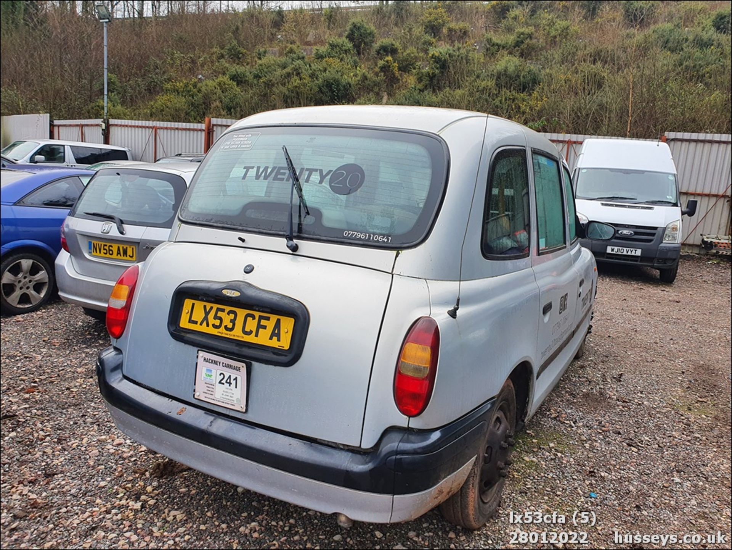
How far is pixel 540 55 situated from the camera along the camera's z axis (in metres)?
22.0

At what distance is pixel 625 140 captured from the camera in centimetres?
1041

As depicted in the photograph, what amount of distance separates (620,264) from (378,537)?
8331 millimetres

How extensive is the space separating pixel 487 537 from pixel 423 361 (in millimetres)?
1186

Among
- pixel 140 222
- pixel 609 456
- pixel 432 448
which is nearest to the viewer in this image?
pixel 432 448

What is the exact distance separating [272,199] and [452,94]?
17.8 m

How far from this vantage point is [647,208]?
9000 mm

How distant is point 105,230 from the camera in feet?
15.0

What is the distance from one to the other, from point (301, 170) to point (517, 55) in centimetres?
2312

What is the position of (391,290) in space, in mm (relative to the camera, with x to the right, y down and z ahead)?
(94, 58, 2002)

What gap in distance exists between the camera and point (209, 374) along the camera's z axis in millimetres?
2170

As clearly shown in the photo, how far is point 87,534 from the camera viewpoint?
7.70 feet

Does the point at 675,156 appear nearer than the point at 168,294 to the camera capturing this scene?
No

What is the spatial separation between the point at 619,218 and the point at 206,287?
828cm

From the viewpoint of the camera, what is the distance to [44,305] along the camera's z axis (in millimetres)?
5703

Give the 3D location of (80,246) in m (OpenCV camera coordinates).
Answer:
(-2.48, -0.25, 4.69)

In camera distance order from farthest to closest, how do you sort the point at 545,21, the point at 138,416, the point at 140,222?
1. the point at 545,21
2. the point at 140,222
3. the point at 138,416

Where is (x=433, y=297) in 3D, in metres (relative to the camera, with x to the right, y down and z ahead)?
(0.25, 0.08, 2.03)

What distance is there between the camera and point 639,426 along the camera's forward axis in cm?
392

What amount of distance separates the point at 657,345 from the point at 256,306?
17.1ft

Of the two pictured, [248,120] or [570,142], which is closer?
[248,120]

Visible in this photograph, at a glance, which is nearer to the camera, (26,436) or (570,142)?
(26,436)

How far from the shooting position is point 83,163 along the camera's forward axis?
481 inches
